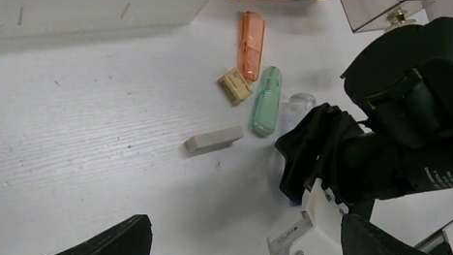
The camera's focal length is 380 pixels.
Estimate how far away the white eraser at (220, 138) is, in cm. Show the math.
Physical span ≈ 5.8 cm
Edge pixels: (186, 146), (243, 134)
Span in the image = sqrt((243 - 186)^2 + (146 - 134)^2) = 58 px
Distance from the camera = focal length * physical span / span in the image = 380 * 5.8 / 58 = 38.0 cm
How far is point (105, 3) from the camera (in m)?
0.29
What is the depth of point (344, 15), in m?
0.55
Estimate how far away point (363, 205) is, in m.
0.33
